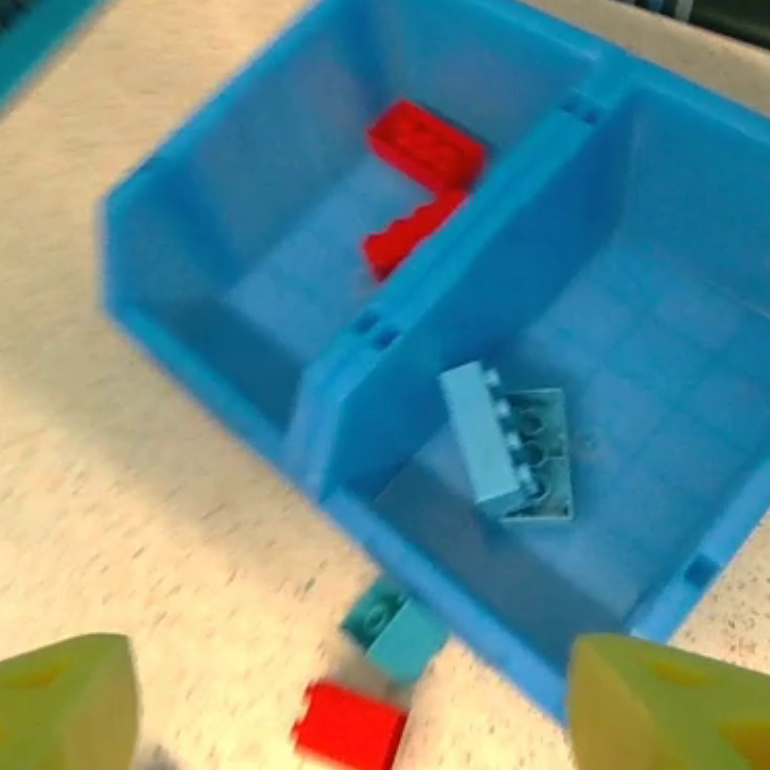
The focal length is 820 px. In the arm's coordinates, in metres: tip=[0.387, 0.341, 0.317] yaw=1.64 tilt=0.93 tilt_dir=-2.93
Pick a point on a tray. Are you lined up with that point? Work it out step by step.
Tray: at (201, 307)
Going straight down, the gripper lands at: (477, 746)
Offset right in the image ≈ -0.140 m
Offset up in the image ≈ 0.232 m
Image right, in the arm's axes = (cos(yaw), sin(yaw)) = (cos(1.64), sin(1.64)) = (-0.069, 0.998)
Image up, in the arm's axes = (-sin(yaw), cos(yaw)) = (-0.998, -0.069)
Move = offset right × image right + offset up × image up = -0.140 × (-0.069, 0.998) + 0.232 × (-0.998, -0.069) = (-0.222, -0.156) m
Target = tip + move = (0.387, 0.341) + (-0.222, -0.156) = (0.165, 0.185) m
Distance to move = √((-0.222)² + (-0.156)²) = 0.271 m
Lined up (within 0.02 m)? 0.271 ≥ 0.02, so no
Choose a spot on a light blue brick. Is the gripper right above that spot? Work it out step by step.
Light blue brick: at (508, 447)
Going straight down, the gripper lands at: (477, 746)
Offset right in the image ≈ 0.024 m
Offset up in the image ≈ 0.118 m
Image right, in the arm's axes = (cos(yaw), sin(yaw)) = (cos(1.64), sin(1.64)) = (-0.069, 0.998)
Image up, in the arm's axes = (-sin(yaw), cos(yaw)) = (-0.998, -0.069)
Move = offset right × image right + offset up × image up = 0.024 × (-0.069, 0.998) + 0.118 × (-0.998, -0.069) = (-0.119, 0.016) m
Target = tip + move = (0.387, 0.341) + (-0.119, 0.016) = (0.268, 0.357) m
Distance to move = √((-0.119)² + 0.016²) = 0.120 m
Lined up (within 0.02 m)? 0.120 ≥ 0.02, so no
